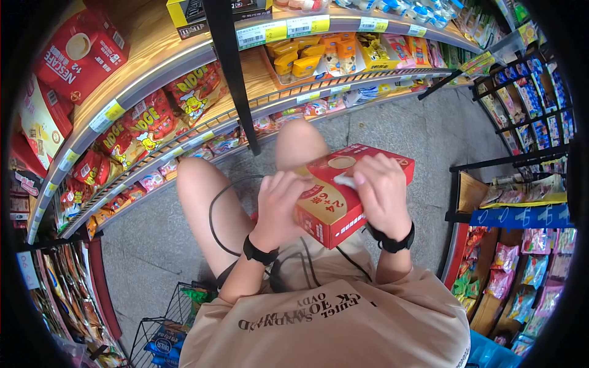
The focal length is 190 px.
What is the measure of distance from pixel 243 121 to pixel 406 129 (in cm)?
103.5

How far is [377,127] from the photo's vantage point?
0.990 m

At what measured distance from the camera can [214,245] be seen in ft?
1.158

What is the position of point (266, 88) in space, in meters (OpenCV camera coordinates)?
(-0.087, -0.277, 0.507)

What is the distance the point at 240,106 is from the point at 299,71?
0.182 m

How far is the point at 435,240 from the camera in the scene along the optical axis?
102.5 cm

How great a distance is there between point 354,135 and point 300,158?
659 millimetres

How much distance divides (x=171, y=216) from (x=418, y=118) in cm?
161.8

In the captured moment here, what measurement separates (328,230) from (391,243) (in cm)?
11.9

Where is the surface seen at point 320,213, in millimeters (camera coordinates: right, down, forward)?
(30, 39, 230)

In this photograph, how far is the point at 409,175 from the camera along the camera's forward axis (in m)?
0.312

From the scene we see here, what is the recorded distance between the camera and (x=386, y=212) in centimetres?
22.3

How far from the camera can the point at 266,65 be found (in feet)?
1.666

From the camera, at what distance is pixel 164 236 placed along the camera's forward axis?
30.10 inches

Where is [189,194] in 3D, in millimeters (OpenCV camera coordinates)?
(-225, 26, 353)

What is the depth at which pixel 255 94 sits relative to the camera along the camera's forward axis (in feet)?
1.682

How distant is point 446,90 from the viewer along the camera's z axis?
1183mm
